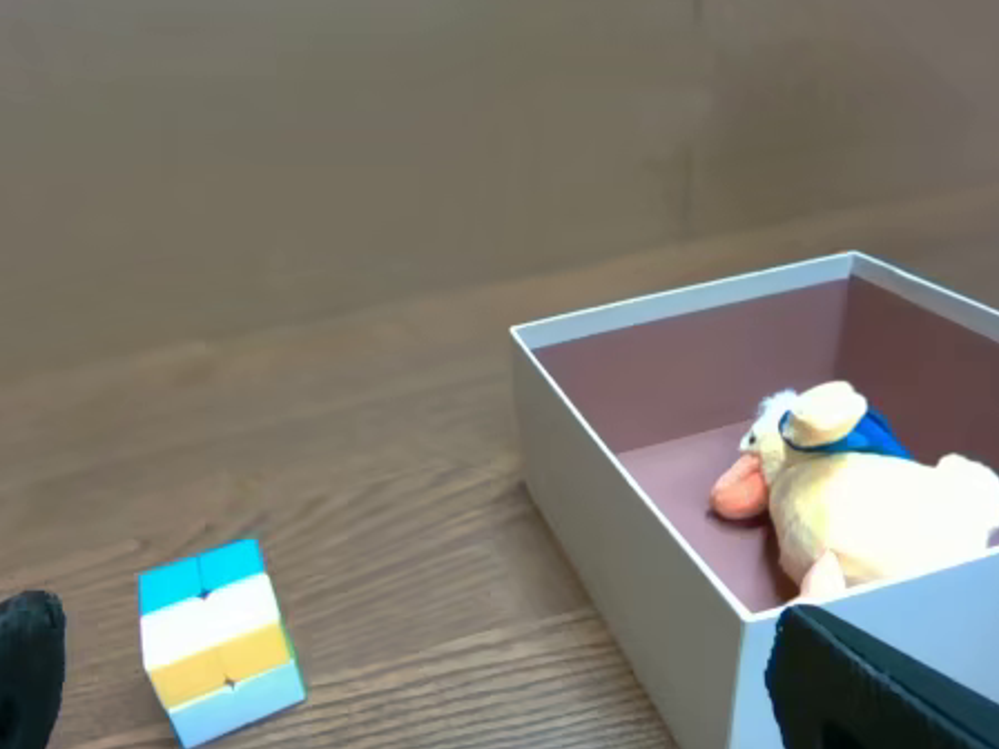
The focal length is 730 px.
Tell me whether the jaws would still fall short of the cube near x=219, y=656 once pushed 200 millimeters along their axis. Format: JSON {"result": false}
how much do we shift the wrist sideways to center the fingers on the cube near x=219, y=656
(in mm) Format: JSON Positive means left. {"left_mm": 73}
